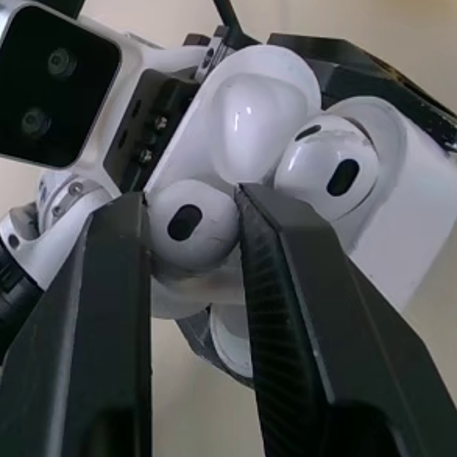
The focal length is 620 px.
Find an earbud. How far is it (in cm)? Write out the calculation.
Position in the image: (328, 169)
Endpoints: (292, 142), (370, 190)
Size in the image = sqrt((370 - 292)^2 + (190 - 142)^2) = 92 px
Physical size: about 1.8 cm
Distance = focal length * physical size / size in the image = 620 * 1.8 / 92 = 12.1 cm
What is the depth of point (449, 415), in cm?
6.0
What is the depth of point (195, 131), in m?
0.121
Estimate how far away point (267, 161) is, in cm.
11.5
